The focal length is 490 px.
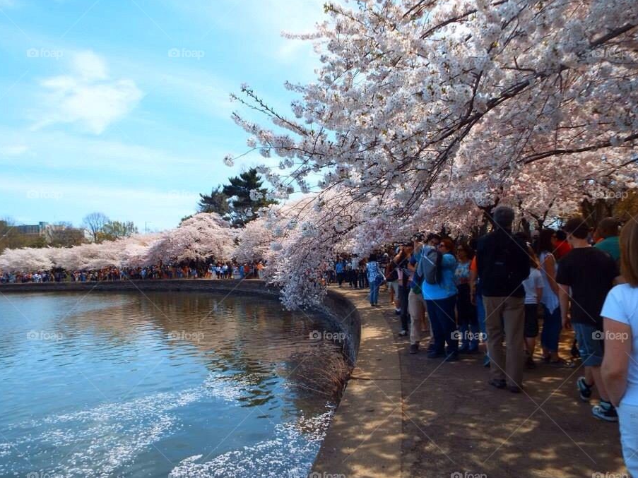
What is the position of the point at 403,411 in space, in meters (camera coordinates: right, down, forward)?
(0.70, 1.44, 4.14)

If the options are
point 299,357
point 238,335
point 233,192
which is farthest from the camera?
point 233,192

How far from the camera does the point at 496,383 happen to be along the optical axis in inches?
186

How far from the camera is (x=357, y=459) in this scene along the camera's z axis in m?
3.25

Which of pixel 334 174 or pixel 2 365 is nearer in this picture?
pixel 334 174

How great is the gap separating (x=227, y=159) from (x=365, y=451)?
153 inches

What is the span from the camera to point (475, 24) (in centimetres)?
432

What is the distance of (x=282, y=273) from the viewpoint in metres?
13.7

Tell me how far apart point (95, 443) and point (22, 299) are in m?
35.5

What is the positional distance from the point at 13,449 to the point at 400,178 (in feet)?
20.0

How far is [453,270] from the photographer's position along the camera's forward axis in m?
6.23

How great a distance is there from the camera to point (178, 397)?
8176 millimetres

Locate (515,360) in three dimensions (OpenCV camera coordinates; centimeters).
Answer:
(184, 114, 462)

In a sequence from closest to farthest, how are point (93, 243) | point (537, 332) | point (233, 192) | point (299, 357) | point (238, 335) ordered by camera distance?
point (537, 332)
point (299, 357)
point (238, 335)
point (233, 192)
point (93, 243)

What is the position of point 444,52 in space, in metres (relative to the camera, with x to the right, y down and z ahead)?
(1.01, -1.50, 3.97)

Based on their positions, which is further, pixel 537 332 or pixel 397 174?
pixel 537 332

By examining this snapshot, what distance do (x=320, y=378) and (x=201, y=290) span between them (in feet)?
94.5

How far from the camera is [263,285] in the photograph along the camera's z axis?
1202 inches

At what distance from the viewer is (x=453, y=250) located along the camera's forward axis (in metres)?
6.82

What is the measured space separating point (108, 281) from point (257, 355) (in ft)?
121

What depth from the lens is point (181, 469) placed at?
5563mm

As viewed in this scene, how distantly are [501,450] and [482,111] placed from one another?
2653 mm

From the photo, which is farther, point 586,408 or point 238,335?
point 238,335
